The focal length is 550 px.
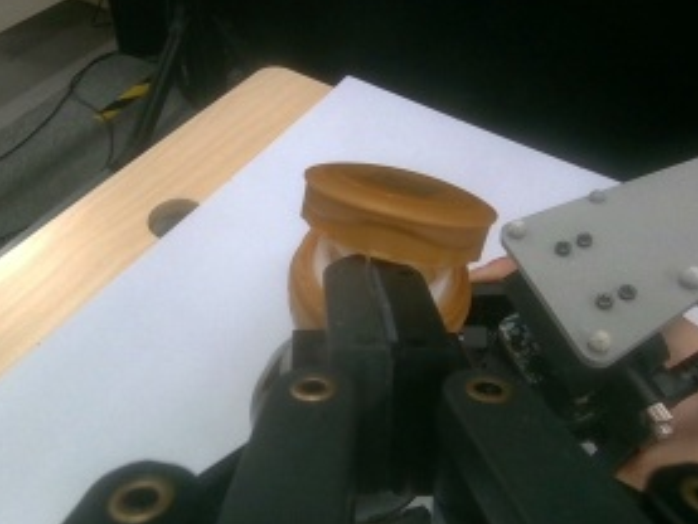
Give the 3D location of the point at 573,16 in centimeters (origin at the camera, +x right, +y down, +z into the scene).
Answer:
(31.7, -35.0, 79.7)

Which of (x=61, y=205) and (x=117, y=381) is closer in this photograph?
(x=117, y=381)

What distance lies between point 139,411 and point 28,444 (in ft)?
0.214

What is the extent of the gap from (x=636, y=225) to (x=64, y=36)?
7.115 feet

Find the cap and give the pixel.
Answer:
(386, 243)

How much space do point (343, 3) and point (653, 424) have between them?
3.500 feet

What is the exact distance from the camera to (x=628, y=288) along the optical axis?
155mm

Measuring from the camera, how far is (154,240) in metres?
0.451

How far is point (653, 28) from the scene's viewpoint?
29.33 inches

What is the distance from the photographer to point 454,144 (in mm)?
536

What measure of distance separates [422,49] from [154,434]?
861mm

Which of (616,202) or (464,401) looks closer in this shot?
(464,401)

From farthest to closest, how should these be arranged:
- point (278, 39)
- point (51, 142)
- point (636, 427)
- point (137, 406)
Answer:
point (51, 142) > point (278, 39) > point (137, 406) > point (636, 427)

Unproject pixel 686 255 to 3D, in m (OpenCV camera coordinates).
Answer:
(0.094, -0.002, 0.158)

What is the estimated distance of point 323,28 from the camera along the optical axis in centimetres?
114.3

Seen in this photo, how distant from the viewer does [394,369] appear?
8.1 cm

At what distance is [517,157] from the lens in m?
0.532

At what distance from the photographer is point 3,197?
1357 millimetres
